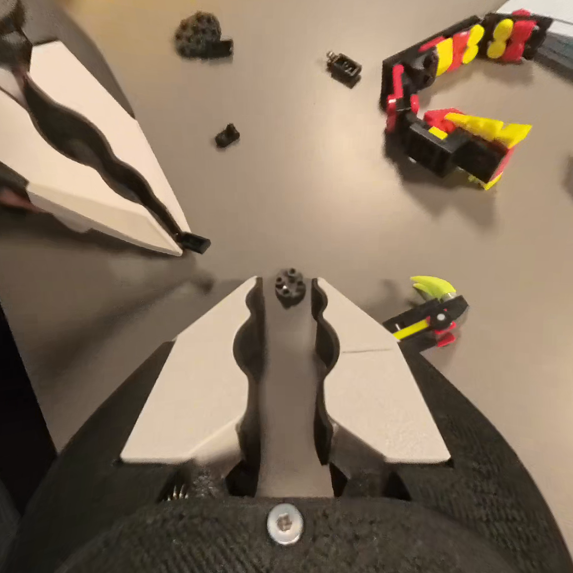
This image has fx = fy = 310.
Range to the spot at pixel [46, 327] (cm)?
18 centimetres.
What is the distance between the camera and the spot at pixel [205, 352] (cm)?
9 centimetres.
Estimate the distance between the camera and the spot at pixel [482, 146]. I need it in cm.
14 centimetres.
For this image, determine the depth of the spot at pixel [302, 281]. I need it in cm.
16 centimetres.
What depth would a depth sensor at the camera report for the spot at pixel [291, 96] (cm)?
19 centimetres.
Tell me the distance from the viewpoint to the spot at pixel [236, 130]. I need it in cm.
19 centimetres.
